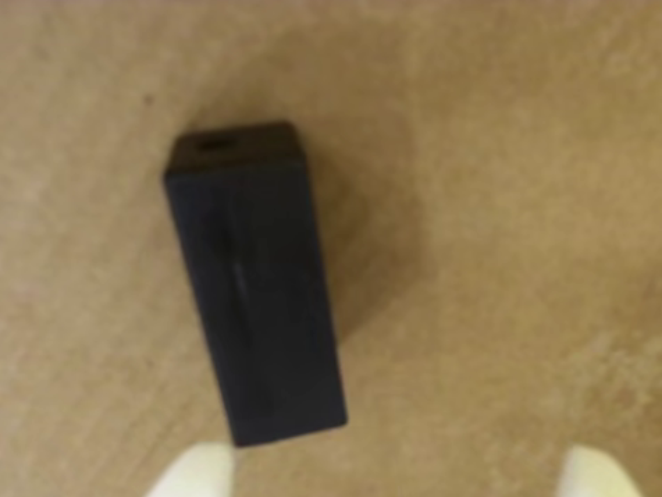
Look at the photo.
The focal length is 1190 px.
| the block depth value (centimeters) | 14.7 |
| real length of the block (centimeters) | 4.2 |
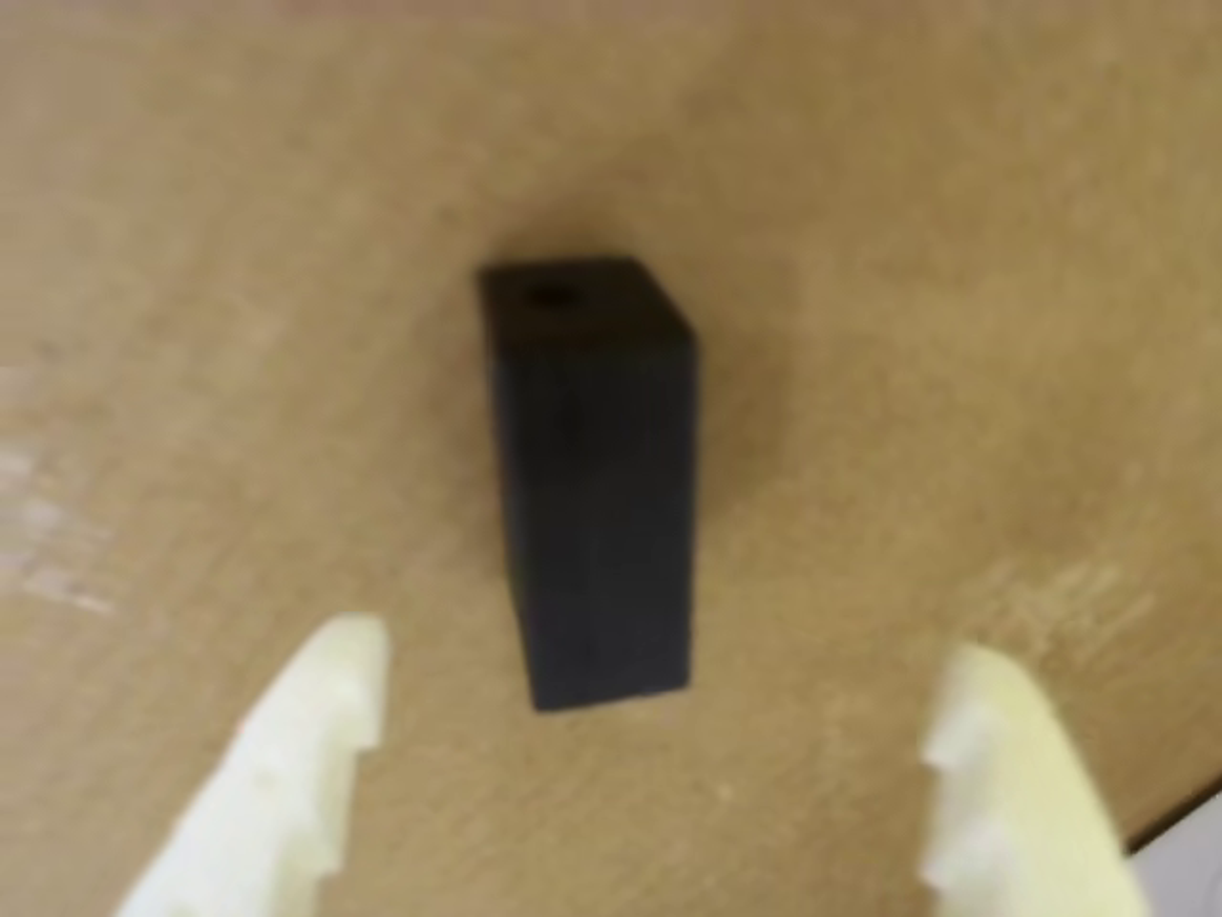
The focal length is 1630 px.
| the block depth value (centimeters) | 14.4 |
